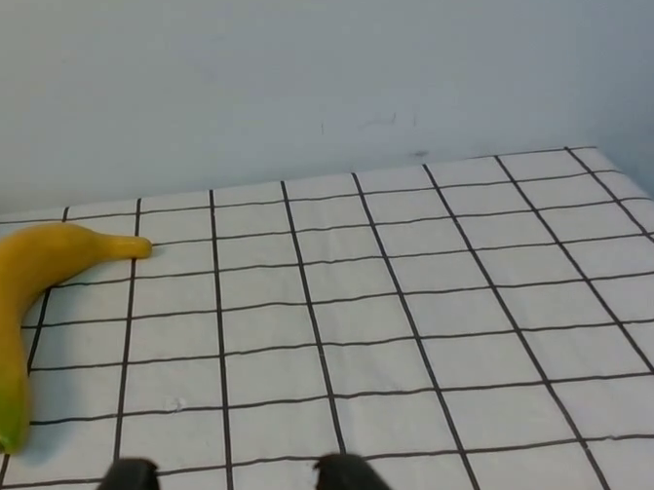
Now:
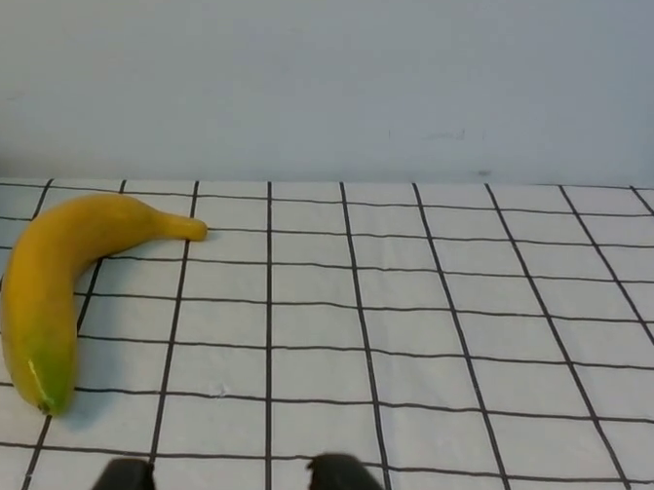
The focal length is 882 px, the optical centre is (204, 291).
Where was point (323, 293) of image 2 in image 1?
[271, 294]
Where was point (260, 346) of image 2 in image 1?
[214, 354]
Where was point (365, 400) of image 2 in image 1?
[321, 395]
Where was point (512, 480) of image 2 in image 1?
[470, 454]
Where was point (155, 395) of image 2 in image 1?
[112, 418]
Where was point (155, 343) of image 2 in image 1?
[109, 366]
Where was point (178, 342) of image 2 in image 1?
[132, 362]
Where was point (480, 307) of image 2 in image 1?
[427, 286]
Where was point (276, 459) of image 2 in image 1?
[236, 466]
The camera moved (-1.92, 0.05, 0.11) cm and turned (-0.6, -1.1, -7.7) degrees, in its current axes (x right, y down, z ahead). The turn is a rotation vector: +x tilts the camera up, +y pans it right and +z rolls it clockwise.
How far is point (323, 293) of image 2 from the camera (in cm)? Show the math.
In image 1: (271, 294)
Lens distortion: small
With the camera's turn undone = (271, 294) rotated by (0.6, 1.1, 7.7) degrees = (288, 295)
Parallax in x = 288 - 323 = -35 px
Pixels from centre = 288 - 204 = 84 px
Depth = (focal length · move right - pixels from centre · move ahead) / parallax = (882 · (-1.92) - 84 · 0.11) / (-35) = (-1693.44 - 9.24) / (-35) = -1702.68 / (-35) = 48.6 cm
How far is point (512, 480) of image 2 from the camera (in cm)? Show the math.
In image 1: (470, 454)
Lens distortion: small
With the camera's turn undone = (470, 454) rotated by (0.6, 1.1, 7.7) degrees = (464, 481)
Parallax in x = 464 - 512 = -48 px
Pixels from centre = 464 - 204 = 260 px
Depth = (focal length · move right - pixels from centre · move ahead) / parallax = (882 · (-1.92) - 260 · 0.11) / (-48) = (-1693.44 - 28.6) / (-48) = -1722.04 / (-48) = 35.9 cm
